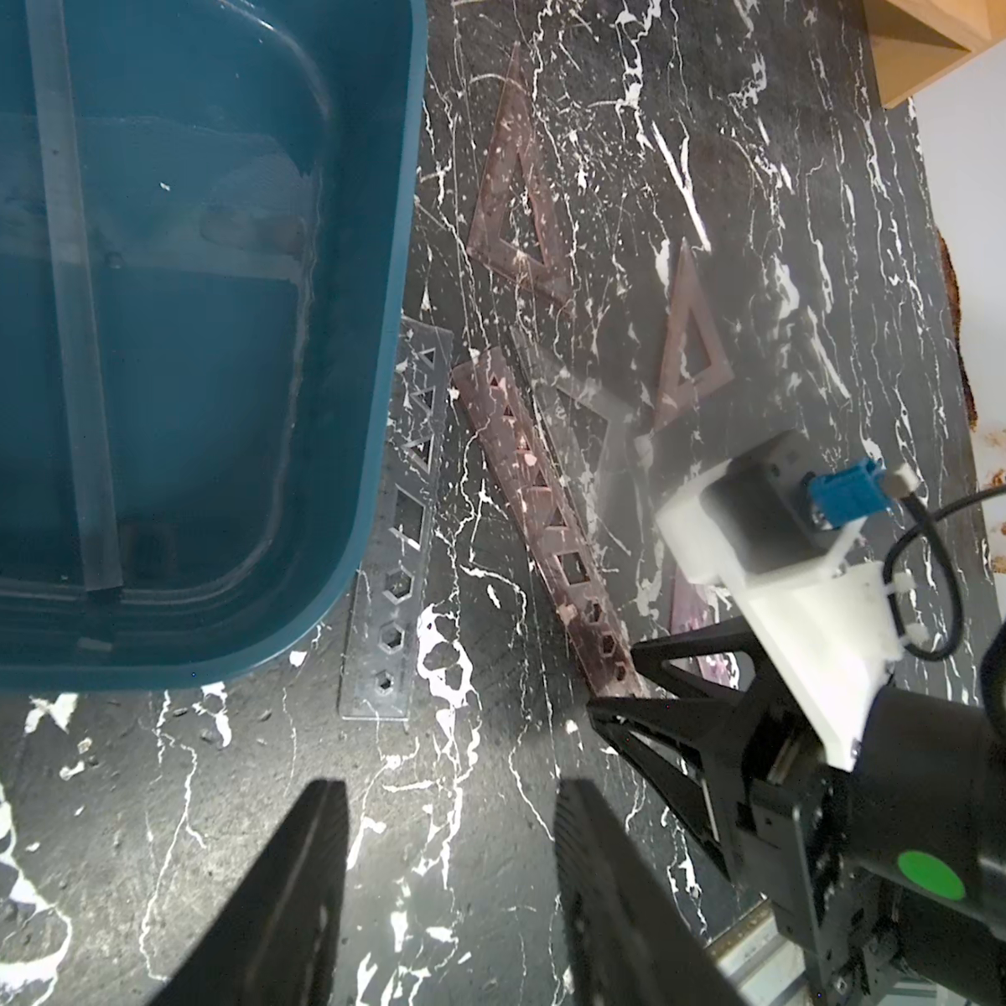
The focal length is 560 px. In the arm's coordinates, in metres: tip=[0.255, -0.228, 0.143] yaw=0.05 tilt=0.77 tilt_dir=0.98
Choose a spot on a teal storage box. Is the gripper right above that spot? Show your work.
Teal storage box: at (350, 417)
Going straight down, the gripper lands at: (278, 676)
Gap right in the image ≈ 0.009 m
Gap up in the image ≈ 0.083 m
Image right, in the arm's axes = (cos(yaw), sin(yaw)) = (cos(0.05), sin(0.05)) = (0.999, 0.050)
Image up, in the arm's axes = (-sin(yaw), cos(yaw)) = (-0.050, 0.999)
Move = gap right × image right + gap up × image up = 0.009 × (0.999, 0.050) + 0.083 × (-0.050, 0.999) = (0.005, 0.083) m
Goal = tip + move = (0.255, -0.228) + (0.005, 0.083) = (0.260, -0.145) m
Distance to move = √(0.005² + 0.083²) = 0.083 m
Lined up (within 0.02 m)? 0.083 ≥ 0.02, so no
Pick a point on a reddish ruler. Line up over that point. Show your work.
Reddish ruler: at (545, 515)
Going straight down, the gripper lands at: (278, 676)
Gap right in the image ≈ 0.125 m
Gap up in the image ≈ 0.061 m
Image right, in the arm's axes = (cos(yaw), sin(yaw)) = (cos(0.05), sin(0.05)) = (0.999, 0.050)
Image up, in the arm's axes = (-sin(yaw), cos(yaw)) = (-0.050, 0.999)
Move = gap right × image right + gap up × image up = 0.125 × (0.999, 0.050) + 0.061 × (-0.050, 0.999) = (0.122, 0.067) m
Goal = tip + move = (0.255, -0.228) + (0.122, 0.067) = (0.377, -0.161) m
Distance to move = √(0.122² + 0.067²) = 0.139 m
Lined up before moving (within 0.02 m)? 0.139 ≥ 0.02, so no
